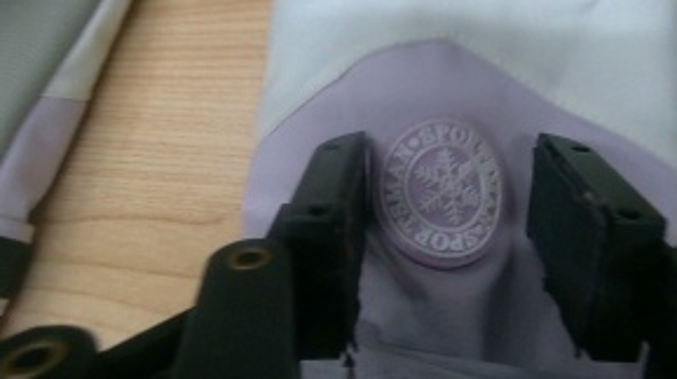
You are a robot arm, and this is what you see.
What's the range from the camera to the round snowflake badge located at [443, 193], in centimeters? 9.5cm
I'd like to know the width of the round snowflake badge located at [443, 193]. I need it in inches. 0.9in
